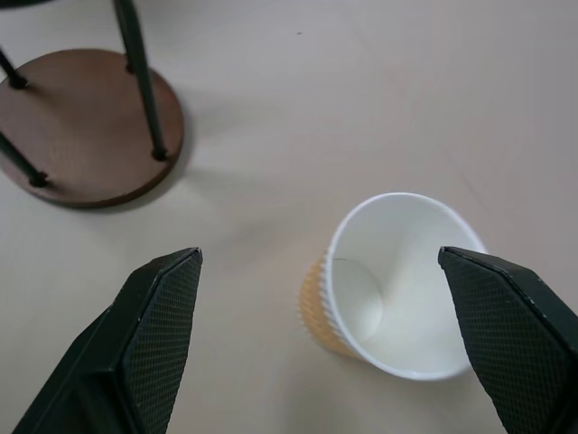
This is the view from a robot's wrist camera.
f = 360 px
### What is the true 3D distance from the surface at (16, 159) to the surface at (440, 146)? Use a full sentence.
Measured in 3D, the distance from the surface at (16, 159) to the surface at (440, 146) is 28.1 centimetres.

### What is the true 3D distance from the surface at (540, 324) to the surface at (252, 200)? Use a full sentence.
Measured in 3D, the distance from the surface at (540, 324) to the surface at (252, 200) is 17.9 centimetres.

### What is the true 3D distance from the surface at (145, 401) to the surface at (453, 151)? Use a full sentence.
Measured in 3D, the distance from the surface at (145, 401) to the surface at (453, 151) is 28.5 centimetres.

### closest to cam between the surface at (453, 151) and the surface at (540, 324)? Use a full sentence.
Weighing the surface at (453, 151) against the surface at (540, 324) for camera distance, the nearer is the surface at (540, 324).

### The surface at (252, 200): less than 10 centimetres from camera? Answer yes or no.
No

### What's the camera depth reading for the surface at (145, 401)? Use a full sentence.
From the lens, the surface at (145, 401) is about 6.4 centimetres away.

